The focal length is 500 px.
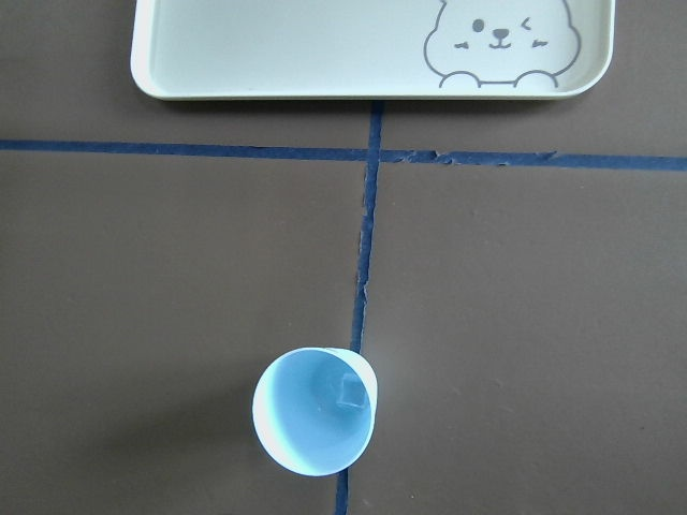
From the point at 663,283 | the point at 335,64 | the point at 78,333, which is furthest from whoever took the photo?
the point at 78,333

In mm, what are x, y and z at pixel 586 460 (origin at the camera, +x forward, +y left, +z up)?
(344, -168, -143)

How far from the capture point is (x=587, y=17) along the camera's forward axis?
1.182ft

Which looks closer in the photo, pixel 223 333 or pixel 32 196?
pixel 223 333

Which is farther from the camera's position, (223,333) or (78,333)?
(78,333)

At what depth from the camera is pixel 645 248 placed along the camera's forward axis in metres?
0.345

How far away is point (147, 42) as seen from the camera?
431mm

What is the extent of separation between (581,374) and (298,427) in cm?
20.1

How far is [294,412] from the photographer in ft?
1.158

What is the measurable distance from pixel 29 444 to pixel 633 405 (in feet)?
1.607

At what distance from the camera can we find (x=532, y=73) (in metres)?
0.366

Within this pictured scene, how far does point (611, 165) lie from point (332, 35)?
235 mm

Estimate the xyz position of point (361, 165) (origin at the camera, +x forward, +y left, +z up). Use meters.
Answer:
(0.390, -0.013, 0.071)

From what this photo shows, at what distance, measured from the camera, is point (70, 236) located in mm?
440

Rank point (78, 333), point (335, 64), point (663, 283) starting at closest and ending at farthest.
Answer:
point (663, 283), point (335, 64), point (78, 333)

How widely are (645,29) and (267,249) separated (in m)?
0.323

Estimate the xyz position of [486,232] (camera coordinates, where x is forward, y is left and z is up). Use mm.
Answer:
(368, -105, 17)

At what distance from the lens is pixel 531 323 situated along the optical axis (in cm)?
35.8

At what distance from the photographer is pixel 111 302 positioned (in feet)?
1.404

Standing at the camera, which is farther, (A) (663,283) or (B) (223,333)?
(B) (223,333)

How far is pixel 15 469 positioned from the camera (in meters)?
0.436

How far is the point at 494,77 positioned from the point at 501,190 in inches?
3.36

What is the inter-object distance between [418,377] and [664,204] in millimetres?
212
